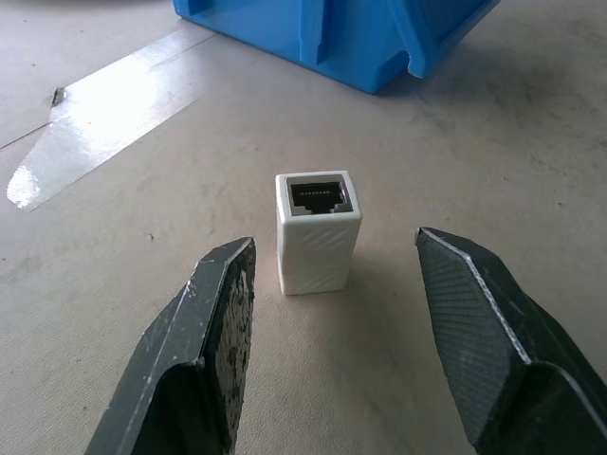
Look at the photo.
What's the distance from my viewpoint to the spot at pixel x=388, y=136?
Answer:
169 mm
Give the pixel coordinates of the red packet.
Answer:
not in view
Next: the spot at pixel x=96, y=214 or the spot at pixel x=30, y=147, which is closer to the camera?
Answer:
the spot at pixel x=96, y=214
